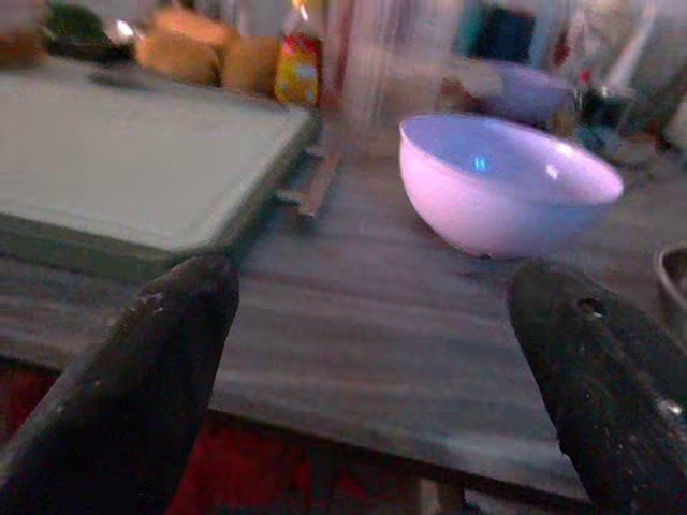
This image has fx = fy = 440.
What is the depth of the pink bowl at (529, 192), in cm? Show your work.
Physical size ≈ 11.6 cm
Edges: (402, 177), (614, 202)
Size in pixels = √((614 − 402)² + (202 − 177)²) = 213 px
Depth = focal length × physical size / size in pixels = 440 × 11.6 / 213 = 24.0 cm
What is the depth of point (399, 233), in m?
0.30
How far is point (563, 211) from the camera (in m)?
0.23
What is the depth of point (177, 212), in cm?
24.3
